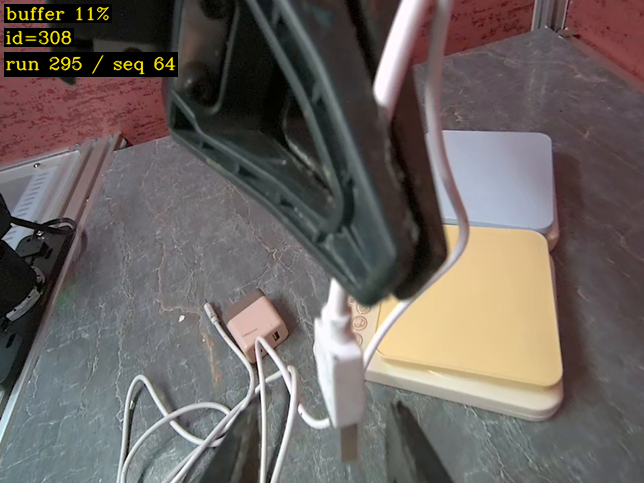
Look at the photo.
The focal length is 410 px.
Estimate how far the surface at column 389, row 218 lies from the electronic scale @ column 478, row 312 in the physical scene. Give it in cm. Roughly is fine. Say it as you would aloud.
twenty-eight centimetres
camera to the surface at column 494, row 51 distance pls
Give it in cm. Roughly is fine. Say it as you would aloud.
sixty centimetres
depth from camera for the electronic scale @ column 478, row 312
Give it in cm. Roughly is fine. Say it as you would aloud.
thirty-one centimetres
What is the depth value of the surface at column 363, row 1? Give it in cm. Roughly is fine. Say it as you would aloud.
seven centimetres
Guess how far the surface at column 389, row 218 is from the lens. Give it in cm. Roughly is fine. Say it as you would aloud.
six centimetres
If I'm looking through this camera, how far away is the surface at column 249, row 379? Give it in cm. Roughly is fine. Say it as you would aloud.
thirty-five centimetres
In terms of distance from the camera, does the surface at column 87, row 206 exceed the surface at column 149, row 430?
yes
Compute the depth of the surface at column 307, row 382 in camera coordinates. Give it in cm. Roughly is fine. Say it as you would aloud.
thirty-four centimetres
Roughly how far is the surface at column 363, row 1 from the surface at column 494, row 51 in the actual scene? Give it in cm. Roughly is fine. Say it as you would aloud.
sixty-three centimetres
